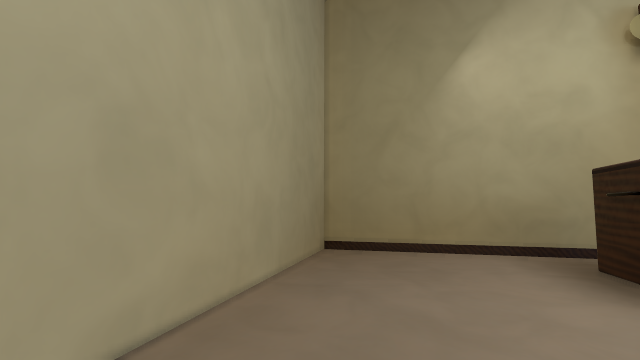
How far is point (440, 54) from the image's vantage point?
9.994ft

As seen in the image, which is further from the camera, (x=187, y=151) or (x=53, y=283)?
(x=187, y=151)

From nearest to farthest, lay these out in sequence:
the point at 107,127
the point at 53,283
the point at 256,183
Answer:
the point at 53,283 → the point at 107,127 → the point at 256,183

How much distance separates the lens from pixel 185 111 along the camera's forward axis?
1158 millimetres

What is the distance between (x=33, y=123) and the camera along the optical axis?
677 millimetres

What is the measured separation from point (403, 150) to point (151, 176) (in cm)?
244.6

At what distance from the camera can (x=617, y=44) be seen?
8.889 ft

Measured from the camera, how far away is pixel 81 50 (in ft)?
2.566

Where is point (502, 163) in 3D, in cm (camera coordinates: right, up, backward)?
(158.4, 14.3, -284.4)

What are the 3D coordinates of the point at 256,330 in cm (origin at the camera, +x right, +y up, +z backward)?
(-20.6, -48.9, -106.4)

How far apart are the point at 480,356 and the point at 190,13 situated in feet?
4.744

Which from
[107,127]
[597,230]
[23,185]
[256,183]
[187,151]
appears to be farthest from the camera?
[597,230]

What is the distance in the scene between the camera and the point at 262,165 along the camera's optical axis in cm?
179.5

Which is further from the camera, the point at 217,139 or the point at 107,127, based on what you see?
the point at 217,139

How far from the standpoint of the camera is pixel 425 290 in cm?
159.0

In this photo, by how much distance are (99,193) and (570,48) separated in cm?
352.4

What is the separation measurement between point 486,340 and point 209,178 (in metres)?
1.105

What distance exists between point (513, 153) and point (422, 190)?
82.0 cm

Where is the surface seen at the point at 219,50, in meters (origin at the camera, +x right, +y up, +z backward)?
(-0.424, 0.547, -1.384)

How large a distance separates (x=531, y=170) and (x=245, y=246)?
2.502 meters

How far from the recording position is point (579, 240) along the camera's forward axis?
104.75 inches

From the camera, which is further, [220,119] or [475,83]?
[475,83]

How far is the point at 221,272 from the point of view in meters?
1.372
